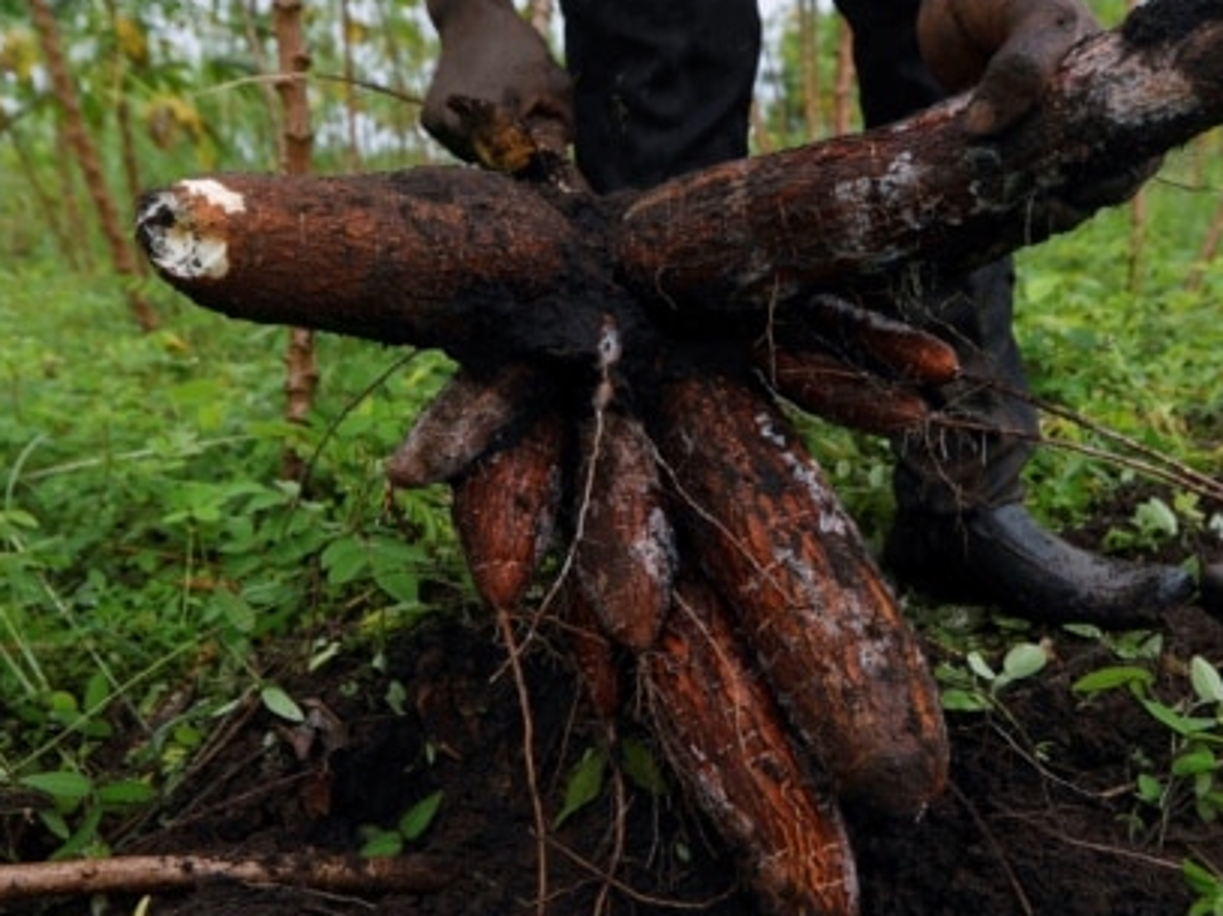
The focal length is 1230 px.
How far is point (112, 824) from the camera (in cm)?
75.1
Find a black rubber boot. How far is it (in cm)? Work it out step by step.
Position in the image: (1029, 572)
Opposite edges: (887, 542), (1188, 599)
Size in the image = √((1188 − 887)² + (599 − 542)²) = 306 px
True size ≈ 22.5 cm
Depth = focal length × true size / size in the image = 1230 × 22.5 / 306 = 90.4 cm
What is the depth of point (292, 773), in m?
0.765
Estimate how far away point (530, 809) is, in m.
0.738
